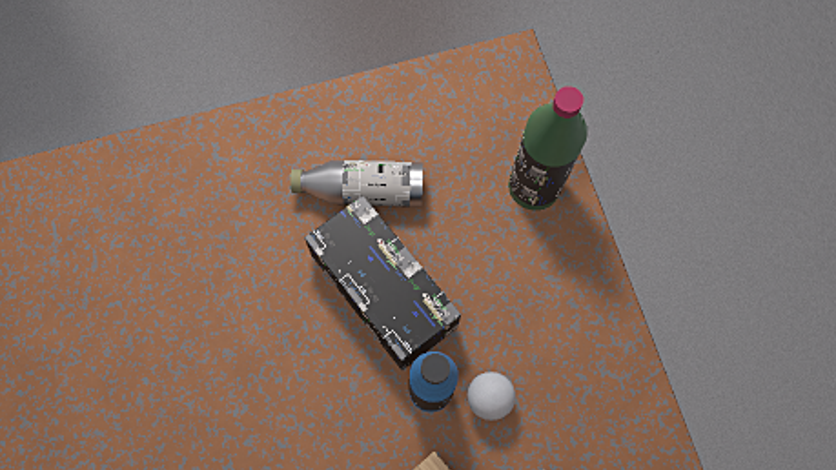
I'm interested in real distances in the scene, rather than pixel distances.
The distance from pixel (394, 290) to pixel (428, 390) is 5.6 inches.
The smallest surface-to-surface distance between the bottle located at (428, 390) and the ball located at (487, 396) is 0.7 inches.
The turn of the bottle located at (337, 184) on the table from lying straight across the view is 2 degrees.
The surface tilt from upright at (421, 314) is 90 degrees.
